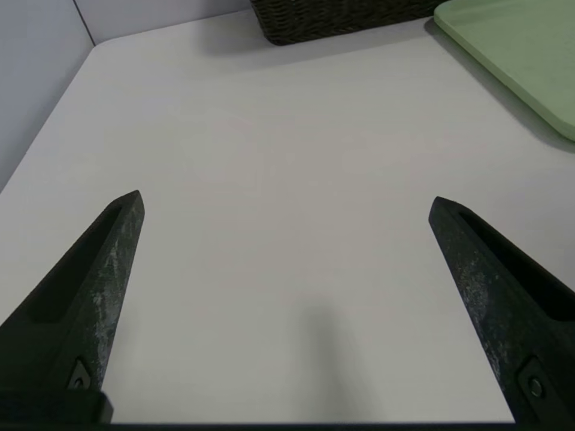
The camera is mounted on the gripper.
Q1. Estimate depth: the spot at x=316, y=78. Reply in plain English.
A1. That's 0.376 m.

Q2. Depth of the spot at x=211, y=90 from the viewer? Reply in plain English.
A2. The depth is 0.392 m.

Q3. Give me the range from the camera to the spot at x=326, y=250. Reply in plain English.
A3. Estimated at 0.226 m.

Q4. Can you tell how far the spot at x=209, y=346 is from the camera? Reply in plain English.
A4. It's roughly 0.192 m from the lens.

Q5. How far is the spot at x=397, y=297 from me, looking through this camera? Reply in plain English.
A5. Maybe 0.199 m.

